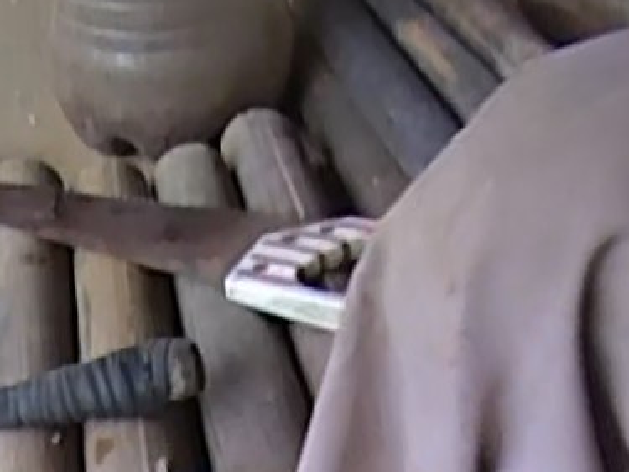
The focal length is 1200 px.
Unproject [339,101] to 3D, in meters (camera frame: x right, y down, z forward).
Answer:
(0.022, -0.120, 1.084)

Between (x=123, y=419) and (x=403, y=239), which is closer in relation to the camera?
(x=403, y=239)

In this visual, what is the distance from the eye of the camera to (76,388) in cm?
74.5

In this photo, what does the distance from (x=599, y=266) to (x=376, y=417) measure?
122 millimetres

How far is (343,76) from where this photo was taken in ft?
3.592

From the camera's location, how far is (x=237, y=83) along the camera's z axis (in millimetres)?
1071

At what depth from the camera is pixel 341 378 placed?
0.352m

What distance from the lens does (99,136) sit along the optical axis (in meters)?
1.114

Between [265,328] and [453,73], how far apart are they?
33.6cm

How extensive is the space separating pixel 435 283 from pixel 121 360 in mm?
481

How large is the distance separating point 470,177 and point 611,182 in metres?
0.039

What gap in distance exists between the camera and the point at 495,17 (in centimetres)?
104.9

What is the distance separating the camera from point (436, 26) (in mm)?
1083

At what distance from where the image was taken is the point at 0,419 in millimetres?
746

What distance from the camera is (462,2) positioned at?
1.087 meters

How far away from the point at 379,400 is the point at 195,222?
57.1 cm

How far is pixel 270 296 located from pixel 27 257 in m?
0.198

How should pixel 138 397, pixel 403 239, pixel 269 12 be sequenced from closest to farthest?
pixel 403 239, pixel 138 397, pixel 269 12

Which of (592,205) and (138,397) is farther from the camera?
(138,397)

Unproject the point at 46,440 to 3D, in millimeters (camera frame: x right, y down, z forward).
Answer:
(-164, 126, 734)

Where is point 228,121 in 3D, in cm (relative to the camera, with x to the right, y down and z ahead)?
(-7.5, -10.0, 105.0)

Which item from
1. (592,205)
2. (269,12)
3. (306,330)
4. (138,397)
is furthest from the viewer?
(269,12)
